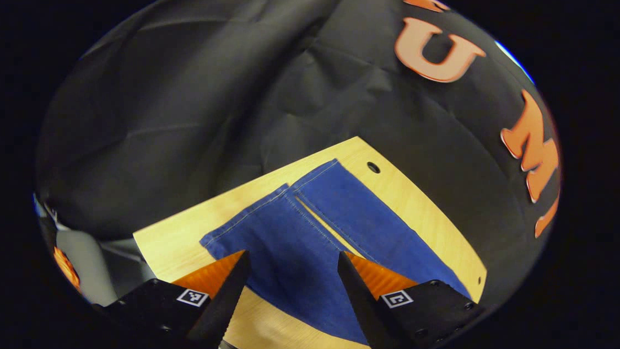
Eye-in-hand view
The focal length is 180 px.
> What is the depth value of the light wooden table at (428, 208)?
50.3 centimeters
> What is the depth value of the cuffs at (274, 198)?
26.5 centimeters
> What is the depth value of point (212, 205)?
20.9 centimeters
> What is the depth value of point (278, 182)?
29.7 centimeters
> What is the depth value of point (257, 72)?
46.0 centimeters
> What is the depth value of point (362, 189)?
38.6 centimeters
